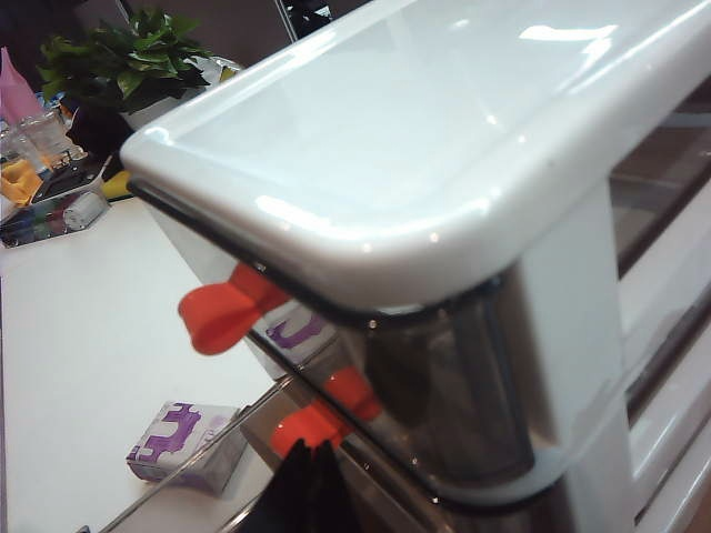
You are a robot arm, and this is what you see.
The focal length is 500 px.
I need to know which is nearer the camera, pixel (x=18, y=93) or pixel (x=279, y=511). Pixel (x=279, y=511) is the nearer one.
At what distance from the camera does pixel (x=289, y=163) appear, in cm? Around 8.8 cm.
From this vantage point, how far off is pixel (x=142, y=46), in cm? 77.2 cm, roughly.
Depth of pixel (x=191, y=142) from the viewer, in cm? Looks like 11.7 cm.
